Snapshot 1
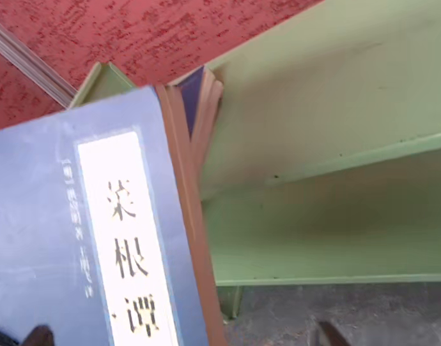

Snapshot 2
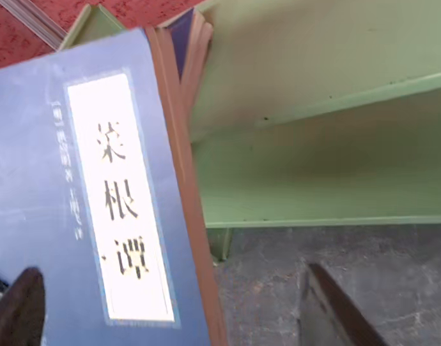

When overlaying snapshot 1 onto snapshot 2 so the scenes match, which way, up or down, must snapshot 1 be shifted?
Up.
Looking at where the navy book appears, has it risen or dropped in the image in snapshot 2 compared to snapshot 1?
Risen.
